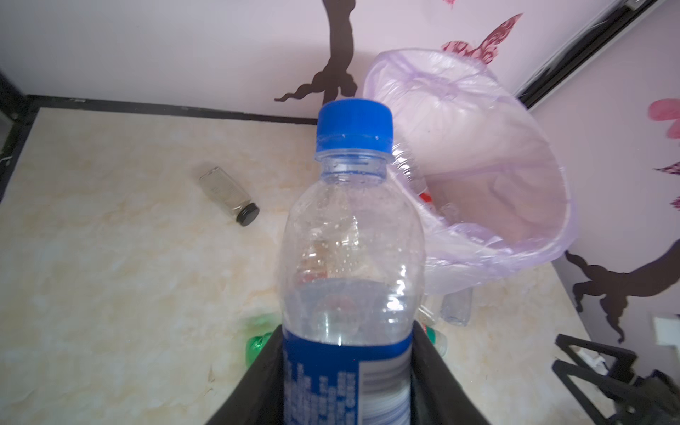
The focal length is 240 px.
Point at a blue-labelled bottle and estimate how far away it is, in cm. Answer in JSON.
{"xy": [352, 250], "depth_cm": 7.7}
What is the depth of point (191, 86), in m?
0.49
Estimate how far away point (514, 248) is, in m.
0.20
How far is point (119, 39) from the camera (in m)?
0.40
